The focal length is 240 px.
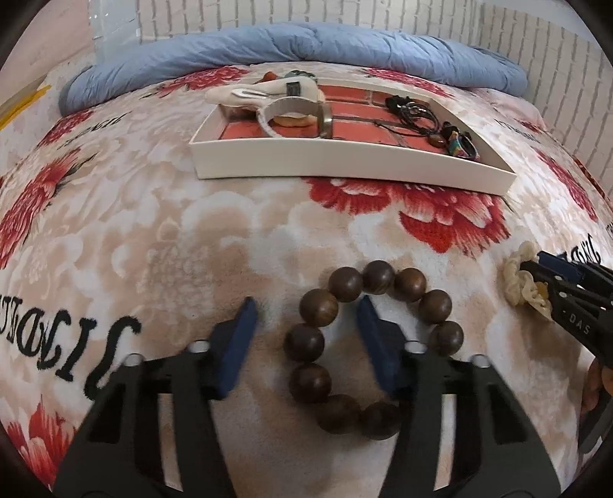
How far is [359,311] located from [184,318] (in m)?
0.091

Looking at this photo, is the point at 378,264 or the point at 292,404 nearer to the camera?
the point at 292,404

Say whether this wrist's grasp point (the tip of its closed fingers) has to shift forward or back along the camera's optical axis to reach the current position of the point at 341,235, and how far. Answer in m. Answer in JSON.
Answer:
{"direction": "forward", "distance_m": 0.022}

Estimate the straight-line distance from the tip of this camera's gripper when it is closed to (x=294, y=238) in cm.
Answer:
4.3

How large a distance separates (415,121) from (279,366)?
1.189 feet

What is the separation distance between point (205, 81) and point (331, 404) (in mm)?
621

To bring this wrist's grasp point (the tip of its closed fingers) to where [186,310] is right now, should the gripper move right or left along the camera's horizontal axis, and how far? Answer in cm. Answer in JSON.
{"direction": "left", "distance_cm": 6.5}

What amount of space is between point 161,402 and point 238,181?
0.164 metres

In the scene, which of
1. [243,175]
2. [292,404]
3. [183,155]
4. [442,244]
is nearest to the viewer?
[292,404]

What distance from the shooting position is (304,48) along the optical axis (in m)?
0.539

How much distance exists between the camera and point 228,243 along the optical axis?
0.468 feet

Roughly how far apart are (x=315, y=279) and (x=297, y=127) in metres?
0.183

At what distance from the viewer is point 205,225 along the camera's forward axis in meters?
0.151

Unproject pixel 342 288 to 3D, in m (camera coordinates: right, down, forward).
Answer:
(0.018, 0.022, 0.116)

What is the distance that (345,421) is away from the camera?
0.076 meters

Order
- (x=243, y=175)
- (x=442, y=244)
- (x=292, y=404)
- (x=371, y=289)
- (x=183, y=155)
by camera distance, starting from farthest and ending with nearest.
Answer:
(x=183, y=155) > (x=243, y=175) > (x=442, y=244) > (x=371, y=289) > (x=292, y=404)

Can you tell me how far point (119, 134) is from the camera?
0.262 meters

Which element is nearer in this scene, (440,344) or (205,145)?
(440,344)

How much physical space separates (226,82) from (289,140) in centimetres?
42.4

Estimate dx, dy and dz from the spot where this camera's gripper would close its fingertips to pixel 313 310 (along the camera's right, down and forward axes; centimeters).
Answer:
(0.4, -0.4, -2.3)

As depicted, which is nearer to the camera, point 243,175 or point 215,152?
point 215,152

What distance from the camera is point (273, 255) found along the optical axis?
139mm

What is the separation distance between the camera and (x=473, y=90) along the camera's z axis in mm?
626

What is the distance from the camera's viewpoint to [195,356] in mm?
68

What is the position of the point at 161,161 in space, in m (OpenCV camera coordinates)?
(-0.145, -0.083, 0.195)

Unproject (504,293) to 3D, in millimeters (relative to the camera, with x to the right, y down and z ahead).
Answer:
(144, 36, 124)

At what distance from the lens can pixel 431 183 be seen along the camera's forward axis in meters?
0.191
